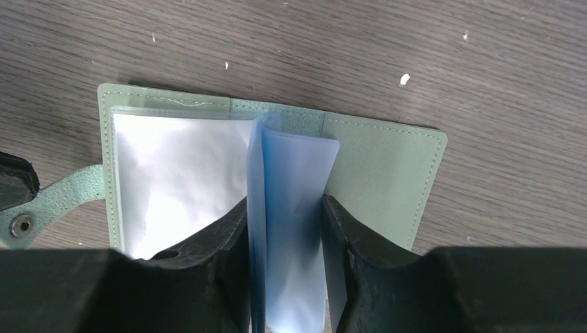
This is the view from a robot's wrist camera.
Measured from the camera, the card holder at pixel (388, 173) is 5.9 in away.
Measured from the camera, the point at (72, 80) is 5.6 in away.
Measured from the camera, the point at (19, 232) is 5.1 in away.
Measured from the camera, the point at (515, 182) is 5.8 in away.
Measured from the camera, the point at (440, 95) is 5.3 in away.
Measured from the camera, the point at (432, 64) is 5.1 in away.
